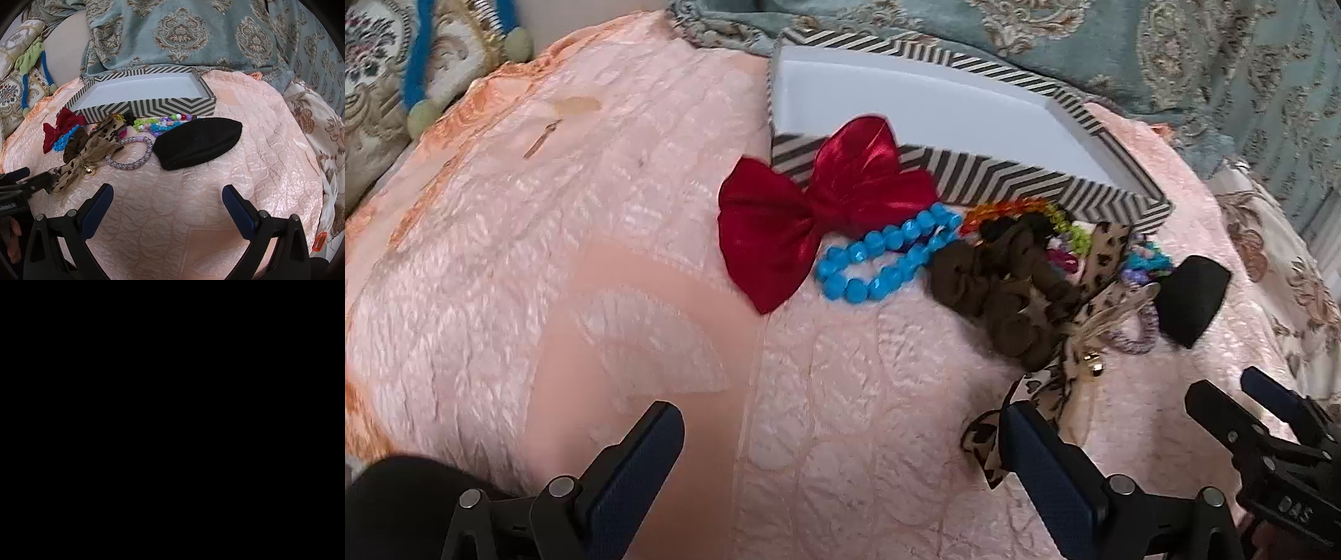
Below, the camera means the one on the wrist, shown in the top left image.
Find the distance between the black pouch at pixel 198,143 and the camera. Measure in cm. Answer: Seen from the camera, the black pouch at pixel 198,143 lies at a depth of 14.1 cm.
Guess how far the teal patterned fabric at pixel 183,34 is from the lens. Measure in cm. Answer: The camera's distance to the teal patterned fabric at pixel 183,34 comes out to 35.3 cm.
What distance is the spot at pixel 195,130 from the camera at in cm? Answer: The spot at pixel 195,130 lies at roughly 14.8 cm from the camera.
